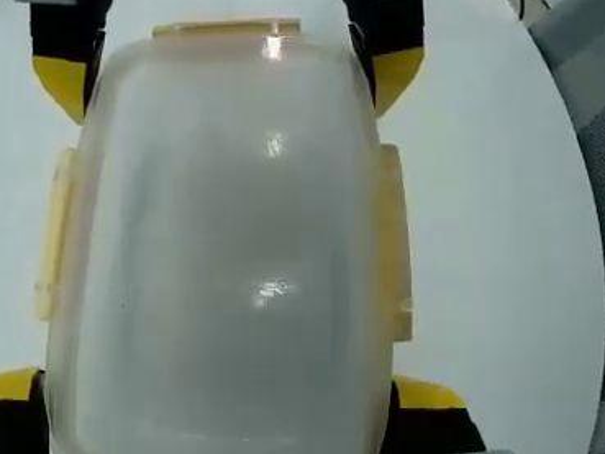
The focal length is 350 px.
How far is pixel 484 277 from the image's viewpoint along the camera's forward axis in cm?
18.1

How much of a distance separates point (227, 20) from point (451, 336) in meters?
0.249

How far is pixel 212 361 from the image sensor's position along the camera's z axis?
9.7 centimetres

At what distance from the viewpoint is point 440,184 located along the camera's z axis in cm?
19.3

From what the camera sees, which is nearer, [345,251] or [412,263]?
[345,251]

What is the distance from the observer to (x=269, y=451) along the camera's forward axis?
9.0 centimetres

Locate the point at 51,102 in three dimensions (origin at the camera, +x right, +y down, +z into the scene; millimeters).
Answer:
(-171, -90, 186)

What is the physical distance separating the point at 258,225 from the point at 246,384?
5.1 centimetres

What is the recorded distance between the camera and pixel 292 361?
0.100m

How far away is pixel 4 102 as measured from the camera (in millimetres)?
183

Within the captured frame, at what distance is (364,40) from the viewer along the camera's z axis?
9.9 centimetres

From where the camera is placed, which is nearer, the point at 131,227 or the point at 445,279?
the point at 131,227

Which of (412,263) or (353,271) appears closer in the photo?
(353,271)

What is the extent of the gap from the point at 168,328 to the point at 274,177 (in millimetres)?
61

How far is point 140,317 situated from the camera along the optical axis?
3.89 inches

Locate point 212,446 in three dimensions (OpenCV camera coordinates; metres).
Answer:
(-0.023, 0.067, 0.088)

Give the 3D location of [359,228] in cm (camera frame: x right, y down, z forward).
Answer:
(2.0, 0.1, 11.7)

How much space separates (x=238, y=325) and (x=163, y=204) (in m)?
0.048

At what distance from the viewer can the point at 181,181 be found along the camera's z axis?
11.4cm

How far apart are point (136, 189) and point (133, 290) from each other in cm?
3.6

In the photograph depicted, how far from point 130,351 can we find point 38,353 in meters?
0.107
